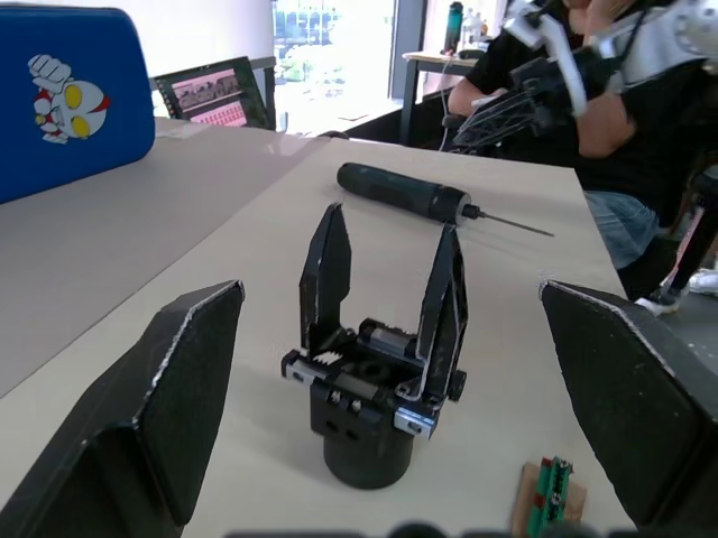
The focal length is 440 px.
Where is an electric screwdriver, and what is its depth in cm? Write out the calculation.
Location: (432, 201)
Opposite edges: (337, 176), (530, 226)
Apparent span = sqrt((530 - 337)**2 + (226 - 176)**2) = 199 px
Physical span ~ 23.6 cm
Depth = focal length * physical span / apparent span = 440 * 23.6 / 199 = 52.2 cm
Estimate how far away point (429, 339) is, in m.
0.17
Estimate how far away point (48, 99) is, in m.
0.50
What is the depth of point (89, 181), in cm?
56.5
